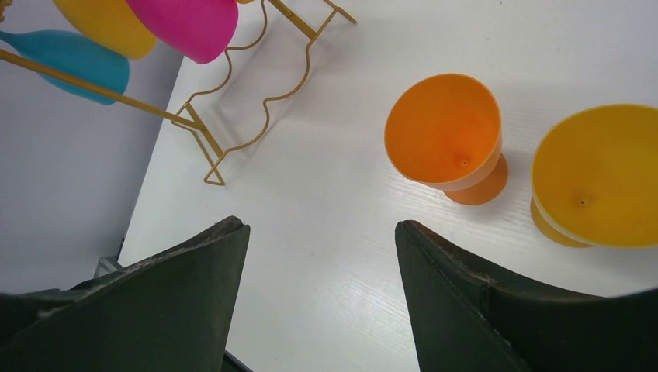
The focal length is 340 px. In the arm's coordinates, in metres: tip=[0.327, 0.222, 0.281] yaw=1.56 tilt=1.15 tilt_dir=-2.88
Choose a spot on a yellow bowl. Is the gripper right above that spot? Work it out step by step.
Yellow bowl: at (595, 164)
Where the gripper would land: (448, 243)
Error right in the image ≈ 0.128 m
Error up in the image ≈ 0.052 m
Image right, in the arm's axes = (cos(yaw), sin(yaw)) = (cos(1.56), sin(1.56)) = (0.011, 1.000)
Image up, in the arm's axes = (-sin(yaw), cos(yaw)) = (-1.000, 0.011)
Move = error right * image right + error up * image up = 0.128 * (0.011, 1.000) + 0.052 * (-1.000, 0.011) = (-0.051, 0.129) m
Target = tip + move = (0.327, 0.222) + (-0.051, 0.129) = (0.276, 0.351) m
Distance to move = sqrt((-0.051)^2 + 0.129^2) = 0.139 m
Lined up (within 0.02 m)? 0.139 >= 0.02, so no
